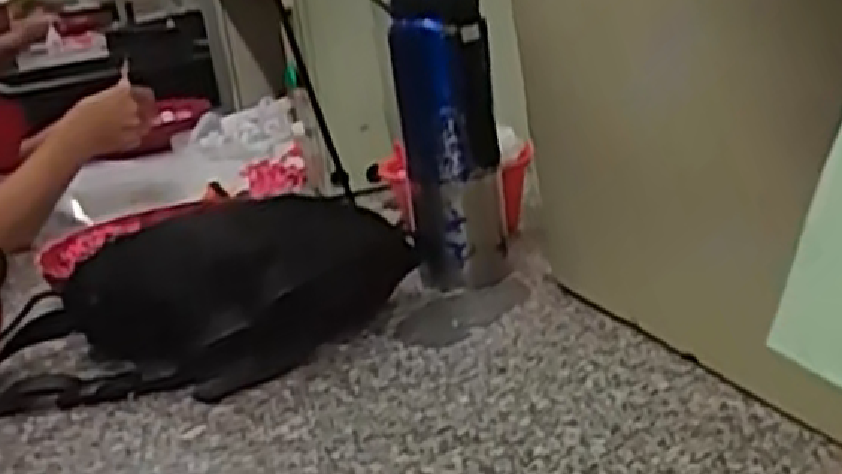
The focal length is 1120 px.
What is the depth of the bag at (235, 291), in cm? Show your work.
Edges: (0, 401), (410, 236)
True size ≈ 33.4 cm
Size in the image = √((410 − 0)² + (401 − 236)²) = 442 px
Distance from the camera = focal length × true size / size in the image = 1120 × 33.4 / 442 = 84.6 cm
